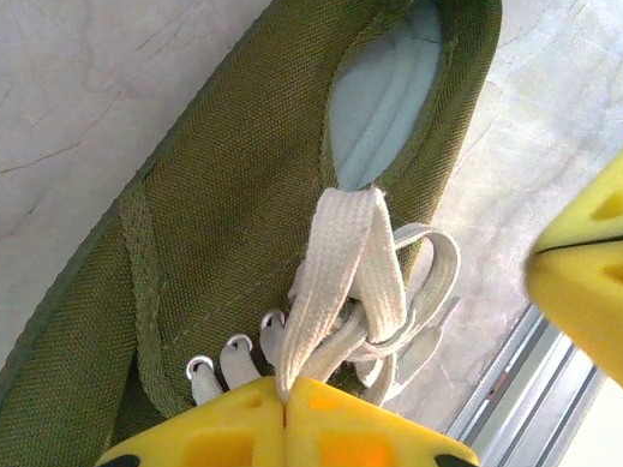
[request] Which of the two, point x=619, y=460 or point x=209, y=65, is further from the camera?
[reply] Point x=619, y=460.
[request] What's the distance to point x=475, y=396 from the camera position?
[reply] 244 millimeters.
[request] Which has the larger distance to the camera, point x=358, y=221 or point x=561, y=4?
[reply] Point x=561, y=4.
[request] So how far is point x=396, y=419 from point x=475, y=396?
[reply] 191 millimeters.
